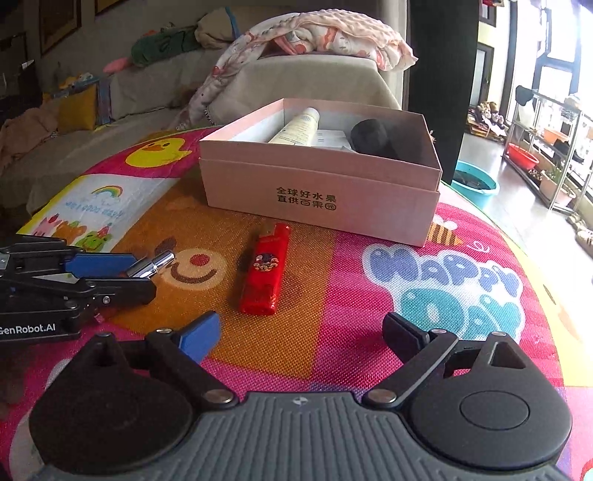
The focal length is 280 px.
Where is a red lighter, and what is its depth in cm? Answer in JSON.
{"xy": [260, 296], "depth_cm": 16.3}
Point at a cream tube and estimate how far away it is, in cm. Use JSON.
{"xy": [299, 131], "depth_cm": 29.2}
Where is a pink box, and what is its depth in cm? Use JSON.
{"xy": [355, 192], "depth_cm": 19.8}
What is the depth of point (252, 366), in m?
0.139
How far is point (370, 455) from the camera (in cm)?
3.8
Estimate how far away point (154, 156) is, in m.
0.375
